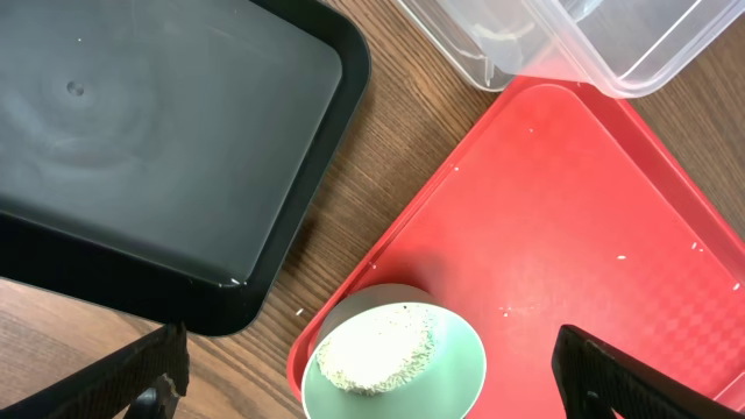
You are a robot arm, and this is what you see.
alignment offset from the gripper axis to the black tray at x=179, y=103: Left: 4.2 inches and up: 1.3 inches.
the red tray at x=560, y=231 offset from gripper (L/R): Right: 5.4 inches.
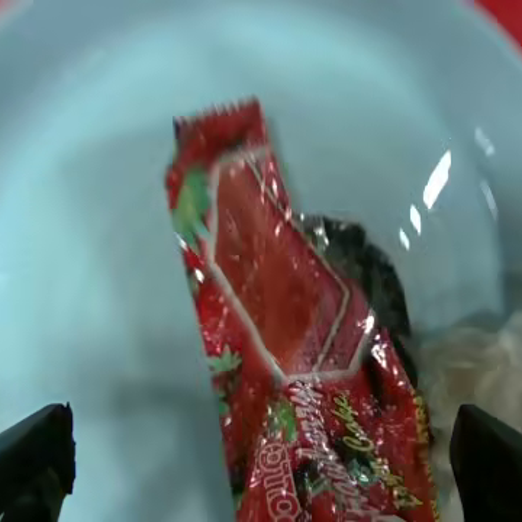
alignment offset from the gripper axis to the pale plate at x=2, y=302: Left: 2.4 inches and up: 0.6 inches.
